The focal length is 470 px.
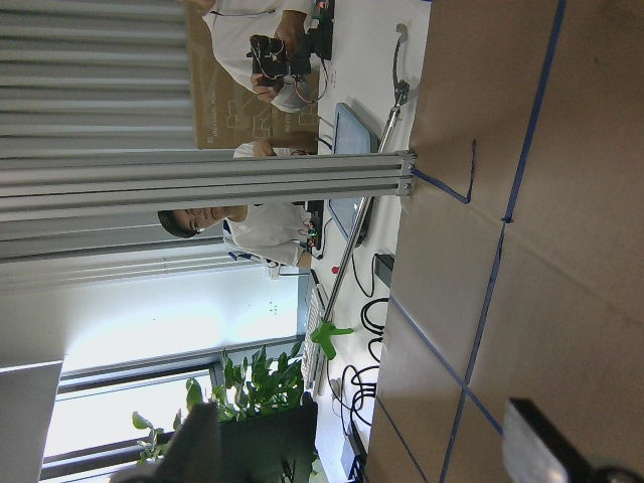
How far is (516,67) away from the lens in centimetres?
49.6

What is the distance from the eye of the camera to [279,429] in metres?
1.129

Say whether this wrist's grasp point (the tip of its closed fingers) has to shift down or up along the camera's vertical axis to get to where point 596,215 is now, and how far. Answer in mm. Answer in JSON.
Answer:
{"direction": "up", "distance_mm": 80}

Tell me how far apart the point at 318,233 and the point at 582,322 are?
100.9 centimetres

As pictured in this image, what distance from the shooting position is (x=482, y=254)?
0.579 metres

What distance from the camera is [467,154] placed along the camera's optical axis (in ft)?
1.932

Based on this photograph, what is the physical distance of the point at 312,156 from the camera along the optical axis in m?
0.658

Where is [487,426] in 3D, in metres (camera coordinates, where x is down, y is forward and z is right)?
(0.244, 0.603, 0.207)

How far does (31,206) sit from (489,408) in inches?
24.11

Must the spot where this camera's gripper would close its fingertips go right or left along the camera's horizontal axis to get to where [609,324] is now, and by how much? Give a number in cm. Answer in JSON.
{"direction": "right", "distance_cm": 24.2}

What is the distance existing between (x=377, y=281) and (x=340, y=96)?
0.474 metres

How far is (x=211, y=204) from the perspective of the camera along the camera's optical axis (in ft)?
2.050

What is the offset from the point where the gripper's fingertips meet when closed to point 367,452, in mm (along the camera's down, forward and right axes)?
(411, 863, 77)

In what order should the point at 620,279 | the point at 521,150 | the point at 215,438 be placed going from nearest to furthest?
the point at 215,438
the point at 620,279
the point at 521,150

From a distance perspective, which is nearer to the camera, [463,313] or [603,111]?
[603,111]

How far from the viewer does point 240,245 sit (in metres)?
1.809

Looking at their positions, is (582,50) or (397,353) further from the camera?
(397,353)

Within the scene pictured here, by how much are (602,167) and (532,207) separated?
0.091 meters

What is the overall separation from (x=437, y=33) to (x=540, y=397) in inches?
18.62

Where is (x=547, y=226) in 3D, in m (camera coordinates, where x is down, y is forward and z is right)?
(-0.012, 0.475, 0.225)

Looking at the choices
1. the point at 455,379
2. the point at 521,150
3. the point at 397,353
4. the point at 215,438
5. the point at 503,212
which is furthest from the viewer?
the point at 397,353

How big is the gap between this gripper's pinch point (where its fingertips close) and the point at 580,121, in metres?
0.386

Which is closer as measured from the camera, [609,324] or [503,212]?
[609,324]

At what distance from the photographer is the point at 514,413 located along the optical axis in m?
0.136

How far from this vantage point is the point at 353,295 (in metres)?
1.198

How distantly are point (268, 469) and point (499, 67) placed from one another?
107.0cm

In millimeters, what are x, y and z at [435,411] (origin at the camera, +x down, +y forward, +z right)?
(270, 726, 168)
